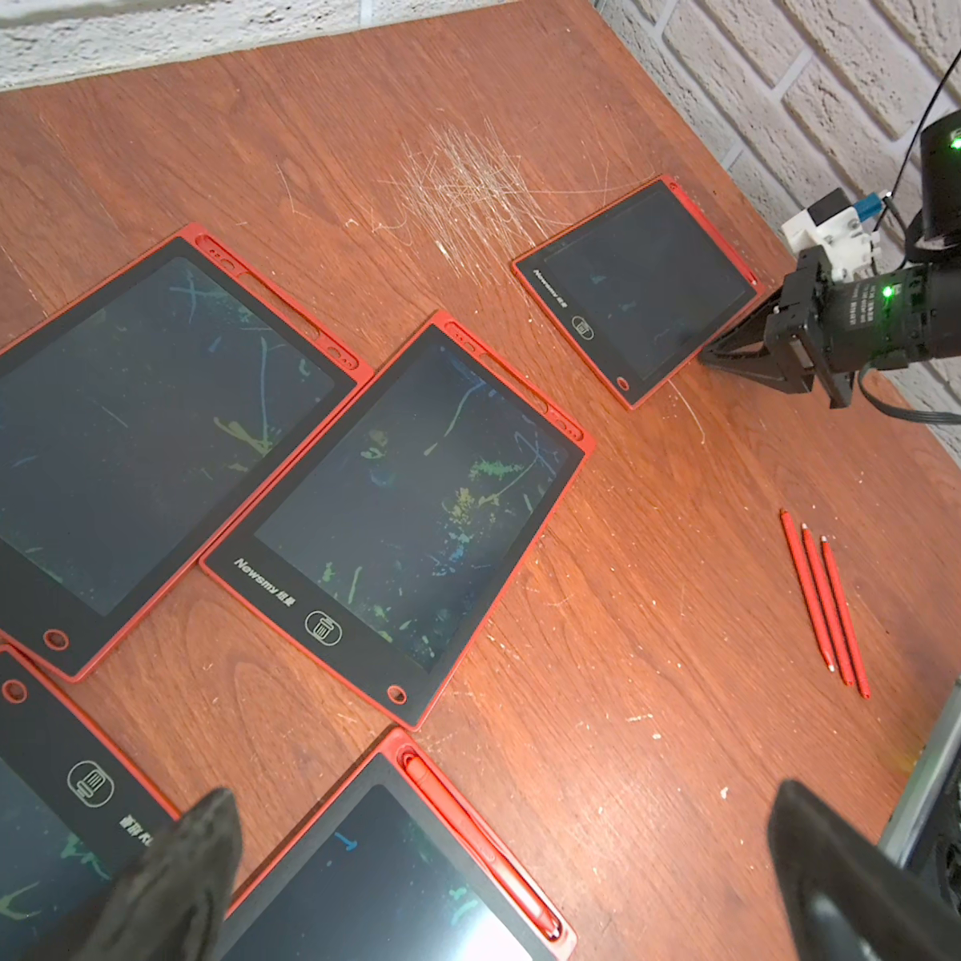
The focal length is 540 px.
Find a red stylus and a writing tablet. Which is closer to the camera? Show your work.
Red stylus: at (829, 555), depth ≈ 42.9 cm
Writing tablet: at (50, 488), depth ≈ 27.0 cm
Depths: 27.0 < 42.9
Closer: writing tablet
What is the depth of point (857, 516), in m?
0.458
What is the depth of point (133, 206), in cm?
33.4
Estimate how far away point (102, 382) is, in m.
0.294
